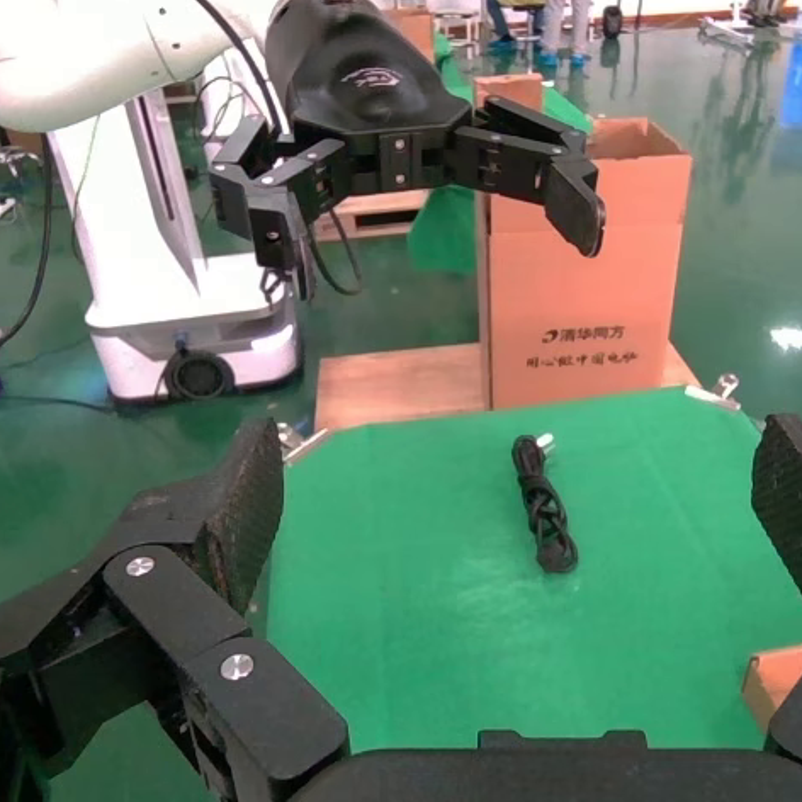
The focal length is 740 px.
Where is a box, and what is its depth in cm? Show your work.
Location: (573, 308)
Edges: (481, 265), (678, 259)
Size in the image = √((678 - 481)² + (265 - 259)²) = 197 px
True size ≈ 44.3 cm
Depth = focal length × true size / size in the image = 740 × 44.3 / 197 = 166.4 cm
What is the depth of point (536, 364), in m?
1.78
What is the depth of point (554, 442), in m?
0.94
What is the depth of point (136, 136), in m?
2.09
